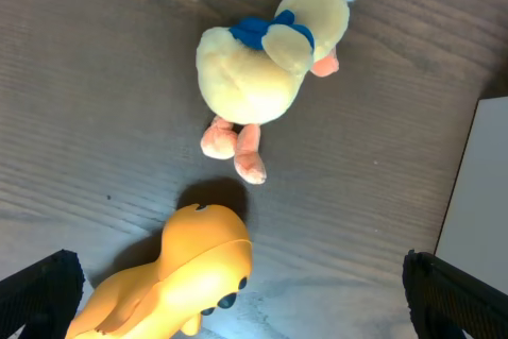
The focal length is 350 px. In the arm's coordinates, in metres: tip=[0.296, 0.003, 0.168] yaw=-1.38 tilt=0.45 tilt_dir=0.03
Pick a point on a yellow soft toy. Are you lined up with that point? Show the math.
Yellow soft toy: at (259, 55)
Spot straight below the gripper: (220, 188)
Offset right in the picture ≈ 0.021 m
Offset up in the picture ≈ 0.088 m
Picture right, in the arm's axes = (cos(yaw), sin(yaw)) = (cos(-1.38), sin(-1.38)) = (0.190, -0.982)
Picture up, in the arm's axes = (-sin(yaw), cos(yaw)) = (0.982, 0.190)
Move = offset right × picture right + offset up × picture up = 0.021 × (0.190, -0.982) + 0.088 × (0.982, 0.190) = (0.090, -0.004) m
New position = tip + move = (0.296, 0.003) + (0.090, -0.004) = (0.386, -0.001) m
Length of the move = √(0.090² + (-0.004)²) = 0.090 m
Lined up (within 0.02 m)? 0.090 ≥ 0.02, so no
